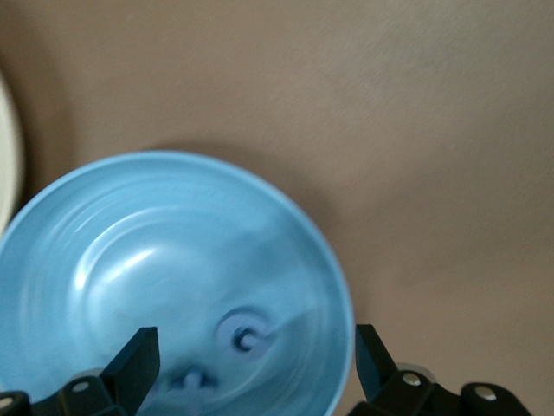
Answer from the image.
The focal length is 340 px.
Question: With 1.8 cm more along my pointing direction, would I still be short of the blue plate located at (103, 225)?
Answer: yes

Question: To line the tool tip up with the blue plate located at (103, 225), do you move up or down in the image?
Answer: up

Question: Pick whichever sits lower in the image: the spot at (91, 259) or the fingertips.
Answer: the fingertips

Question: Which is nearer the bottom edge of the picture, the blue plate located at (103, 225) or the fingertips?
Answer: the fingertips

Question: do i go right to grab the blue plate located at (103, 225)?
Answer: no

